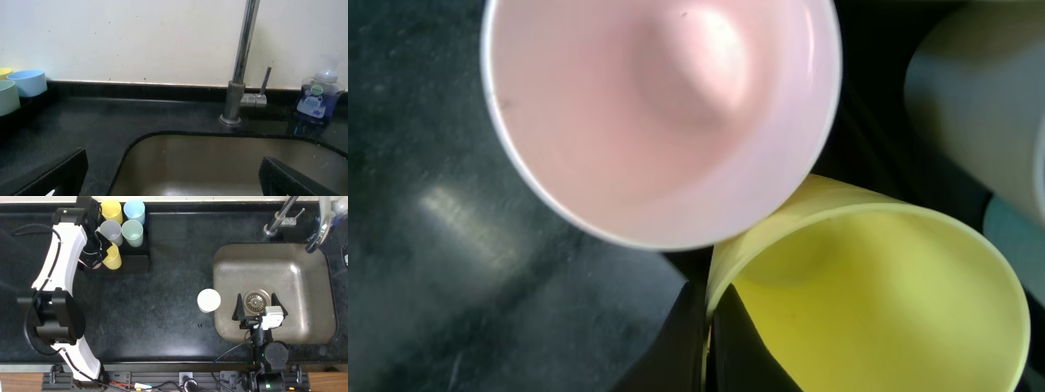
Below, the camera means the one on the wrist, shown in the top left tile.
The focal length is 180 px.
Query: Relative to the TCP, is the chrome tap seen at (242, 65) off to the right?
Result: Yes
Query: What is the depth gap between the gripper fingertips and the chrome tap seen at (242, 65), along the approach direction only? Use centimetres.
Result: 29.3
